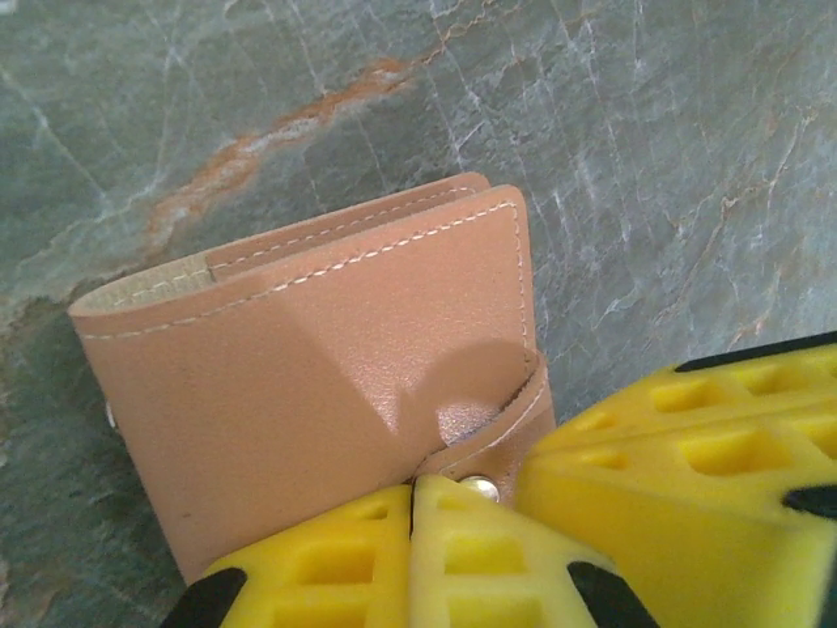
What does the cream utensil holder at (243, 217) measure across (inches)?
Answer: cream utensil holder not visible
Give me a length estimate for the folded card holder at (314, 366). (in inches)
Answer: 3
